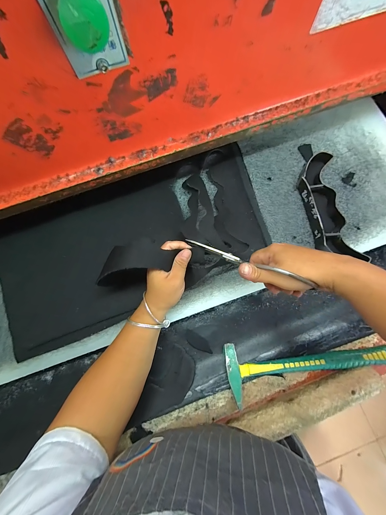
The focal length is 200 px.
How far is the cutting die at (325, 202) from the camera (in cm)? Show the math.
Endpoints: (302, 145), (343, 254)
True span ≈ 23.6 cm
Span in pixels = √((343 − 302)² + (254 − 145)²) = 116 px
Distance = focal length × true span / span in pixels = 200 × 23.6 / 116 = 40.7 cm
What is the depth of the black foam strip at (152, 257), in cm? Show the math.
Endpoints: (102, 268), (207, 268)
True span ≈ 17.1 cm
Span in pixels = 207 − 102 = 105 px
Distance = focal length × true span / span in pixels = 200 × 17.1 / 105 = 32.6 cm
